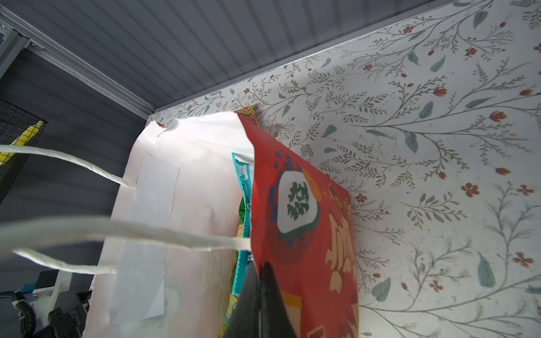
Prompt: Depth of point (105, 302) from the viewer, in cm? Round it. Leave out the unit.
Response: 21

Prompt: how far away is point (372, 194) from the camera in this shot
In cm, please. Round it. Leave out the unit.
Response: 30

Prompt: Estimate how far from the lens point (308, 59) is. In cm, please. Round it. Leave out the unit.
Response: 46

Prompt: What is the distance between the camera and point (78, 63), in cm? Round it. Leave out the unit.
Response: 62

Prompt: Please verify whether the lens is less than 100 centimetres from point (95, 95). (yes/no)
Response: yes

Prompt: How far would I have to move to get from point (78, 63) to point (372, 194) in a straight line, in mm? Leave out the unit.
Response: 909

